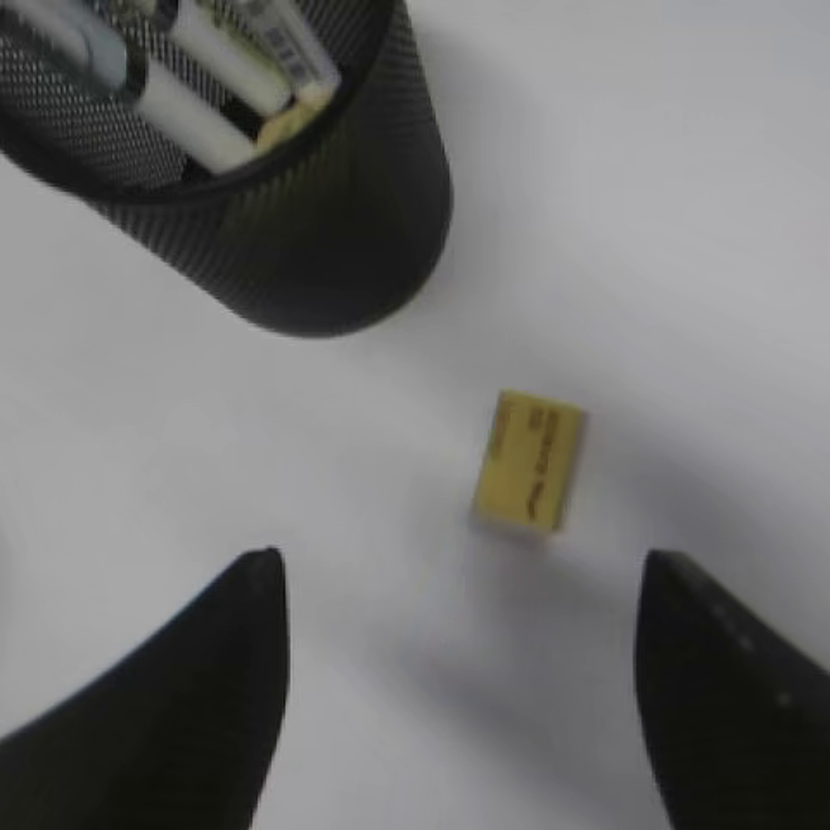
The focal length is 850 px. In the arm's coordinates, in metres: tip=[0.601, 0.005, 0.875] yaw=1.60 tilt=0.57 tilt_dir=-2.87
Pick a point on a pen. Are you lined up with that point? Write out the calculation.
Pen: pixel (78, 42)
Spot straight below the gripper: (509, 578)
Gap right in the image ≈ -0.072 m
Gap up in the image ≈ 0.100 m
Image right, in the arm's axes = (cos(yaw), sin(yaw)) = (cos(1.60), sin(1.60)) = (-0.029, 1.000)
Image up, in the arm's axes = (-sin(yaw), cos(yaw)) = (-1.000, -0.029)
Move = gap right × image right + gap up × image up = -0.072 × (-0.029, 1.000) + 0.100 × (-1.000, -0.029) = (-0.098, -0.075) m
Goal = tip + move = (0.601, 0.005) + (-0.098, -0.075) = (0.503, -0.070) m
Distance to move = √((-0.098)² + (-0.075)²) = 0.123 m
Lined up (within 0.02 m)? 0.123 ≥ 0.02, so no
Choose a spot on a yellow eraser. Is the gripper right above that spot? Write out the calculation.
Yellow eraser: pixel (523, 488)
Spot straight below the gripper: (509, 578)
Gap right in the image ≈ 0.005 m
Gap up in the image ≈ 0.022 m
Image right, in the arm's axes = (cos(yaw), sin(yaw)) = (cos(1.60), sin(1.60)) = (-0.029, 1.000)
Image up, in the arm's axes = (-sin(yaw), cos(yaw)) = (-1.000, -0.029)
Move = gap right × image right + gap up × image up = 0.005 × (-0.029, 1.000) + 0.022 × (-1.000, -0.029) = (-0.022, 0.004) m
Goal = tip + move = (0.601, 0.005) + (-0.022, 0.004) = (0.579, 0.009) m
Distance to move = √((-0.022)² + 0.004²) = 0.022 m
Lined up (within 0.02 m)? 0.022 ≥ 0.02, so no
